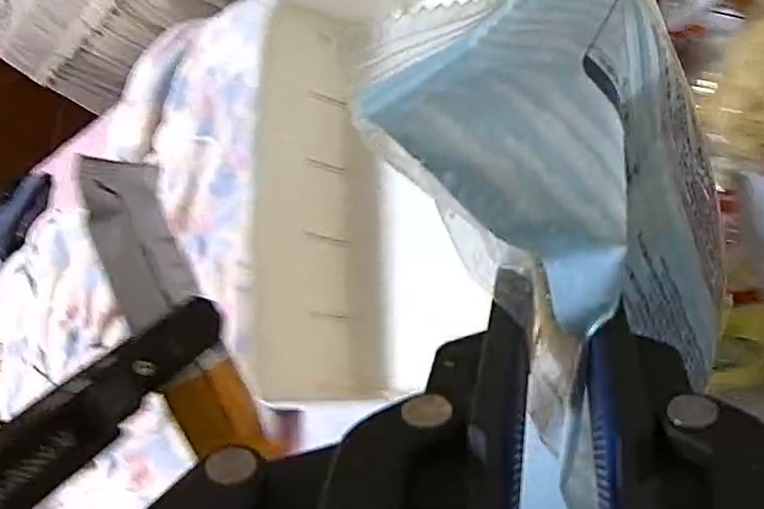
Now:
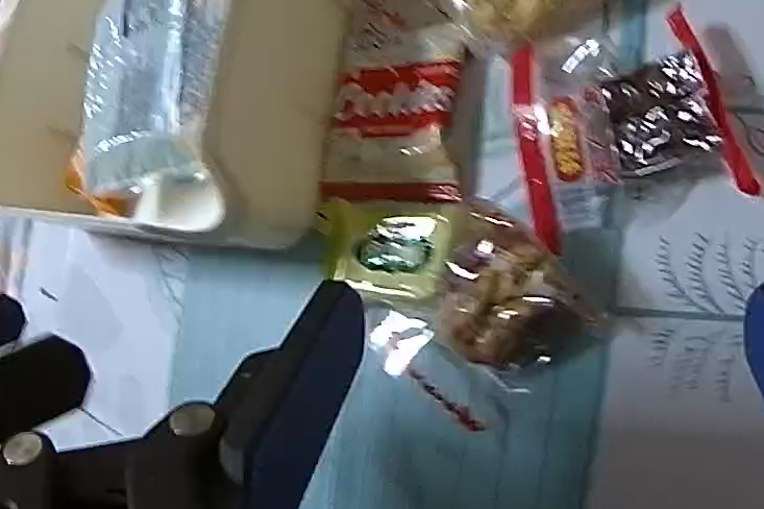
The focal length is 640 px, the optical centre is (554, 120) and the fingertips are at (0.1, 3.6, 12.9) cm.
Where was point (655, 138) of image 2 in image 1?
out of view
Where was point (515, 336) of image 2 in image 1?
out of view
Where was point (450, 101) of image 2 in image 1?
[738, 223]
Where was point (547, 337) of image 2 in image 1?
out of view
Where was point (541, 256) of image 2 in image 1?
out of view
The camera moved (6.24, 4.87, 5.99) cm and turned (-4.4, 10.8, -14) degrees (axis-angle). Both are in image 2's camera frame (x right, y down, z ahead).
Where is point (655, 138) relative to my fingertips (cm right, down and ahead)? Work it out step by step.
In image 1: out of view, so can't triangulate
Depth ~ 23.3 cm
Right of the camera = (x - centre x) * depth / focal length = (655 - 554) * 23.3 / 640 = 3.7 cm
Down from the camera = (y - centre y) * depth / focal length = (138 - 120) * 23.3 / 640 = 0.7 cm
From the fingertips = (right, down, depth) - fingertips = (3.7, 0.7, 23.3) - (0.1, 3.6, 12.9) = (3.6, -2.9, 10.4) cm
Between the fingers? no
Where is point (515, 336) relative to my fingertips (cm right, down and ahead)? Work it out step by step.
In image 1: out of view, so can't triangulate
Depth ~ 21.6 cm
Right of the camera ~ -1.4 cm
Down from the camera ~ 7.6 cm
From the fingertips = (right, down, depth) - fingertips = (-1.4, 7.6, 21.6) - (0.1, 3.6, 12.9) = (-1.5, 4.0, 8.7) cm
Between the fingers? no
